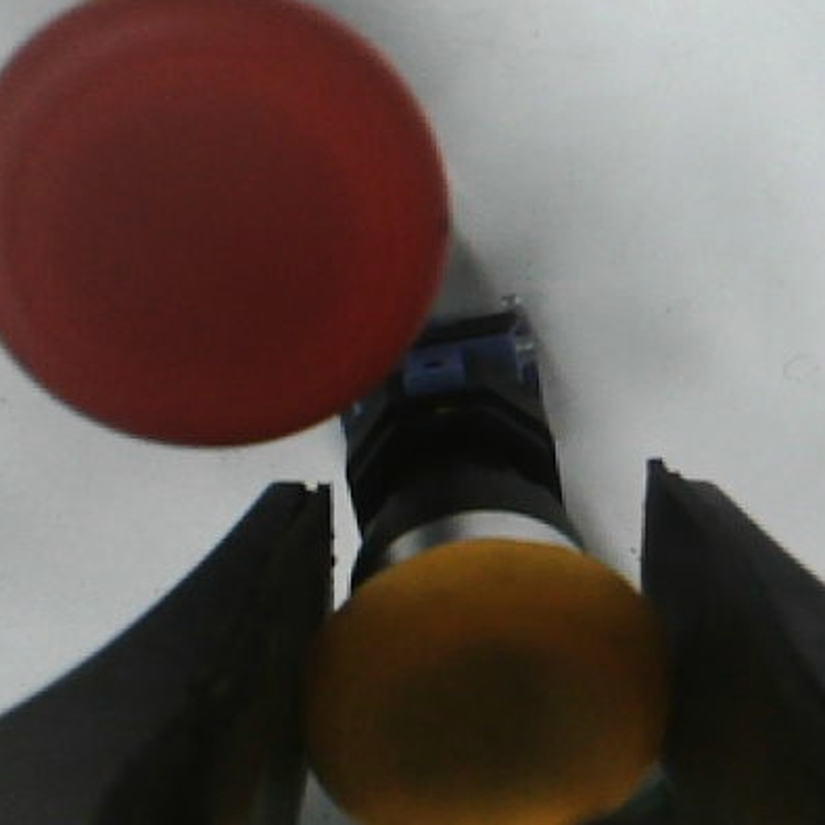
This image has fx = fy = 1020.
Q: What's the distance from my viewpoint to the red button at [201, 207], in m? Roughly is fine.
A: 0.08
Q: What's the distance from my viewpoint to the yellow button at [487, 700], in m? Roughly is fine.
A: 0.10
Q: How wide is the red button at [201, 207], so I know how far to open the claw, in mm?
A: 38
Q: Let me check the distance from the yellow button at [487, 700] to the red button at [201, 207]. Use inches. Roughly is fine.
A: 2
